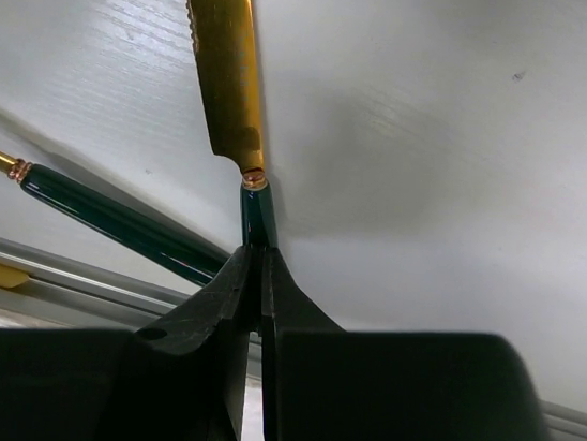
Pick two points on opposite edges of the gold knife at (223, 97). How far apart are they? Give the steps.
Actual size ≈ 1.7 cm
Opposite edges: (203, 100), (259, 93)
Apparent size = √((259 − 203)² + (100 − 93)²) = 56 px
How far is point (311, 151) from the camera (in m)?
0.134
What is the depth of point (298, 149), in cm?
13.4
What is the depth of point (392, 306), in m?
0.179
